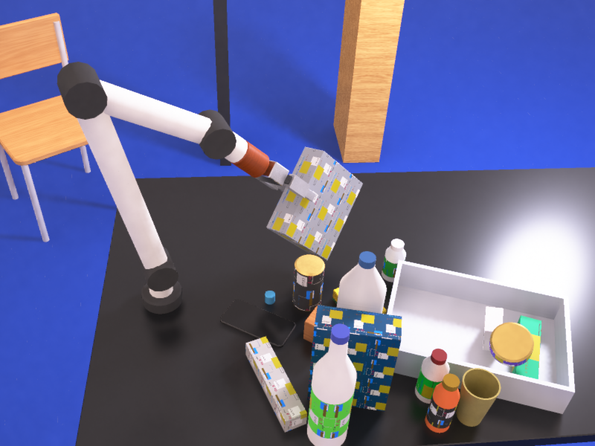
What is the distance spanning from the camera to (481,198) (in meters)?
1.797

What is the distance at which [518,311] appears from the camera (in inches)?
58.05

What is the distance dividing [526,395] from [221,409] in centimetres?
60.5

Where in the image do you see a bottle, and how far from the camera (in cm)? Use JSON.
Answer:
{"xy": [332, 392], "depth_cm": 107.6}

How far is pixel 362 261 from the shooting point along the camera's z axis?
113.8 cm

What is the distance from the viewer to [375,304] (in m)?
1.173

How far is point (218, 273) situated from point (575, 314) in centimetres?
83.9

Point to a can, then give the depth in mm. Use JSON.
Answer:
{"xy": [511, 344], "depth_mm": 1289}

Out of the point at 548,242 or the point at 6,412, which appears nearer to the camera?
the point at 548,242

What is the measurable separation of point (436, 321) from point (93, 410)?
752 millimetres

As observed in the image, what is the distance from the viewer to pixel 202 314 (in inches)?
56.38

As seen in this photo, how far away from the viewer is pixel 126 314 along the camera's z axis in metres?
1.422

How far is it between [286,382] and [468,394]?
13.67 inches

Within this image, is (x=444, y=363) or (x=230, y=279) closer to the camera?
(x=444, y=363)

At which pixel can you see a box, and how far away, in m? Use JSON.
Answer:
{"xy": [363, 350], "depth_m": 1.152}

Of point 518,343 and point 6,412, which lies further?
point 6,412

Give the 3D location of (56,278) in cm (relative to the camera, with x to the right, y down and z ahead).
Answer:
(-104.6, 24.0, 277.3)

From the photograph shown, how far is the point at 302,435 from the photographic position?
1.218m

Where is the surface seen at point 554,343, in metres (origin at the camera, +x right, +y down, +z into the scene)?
(0.566, 0.266, 1.410)

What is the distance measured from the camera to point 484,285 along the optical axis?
4.768 ft
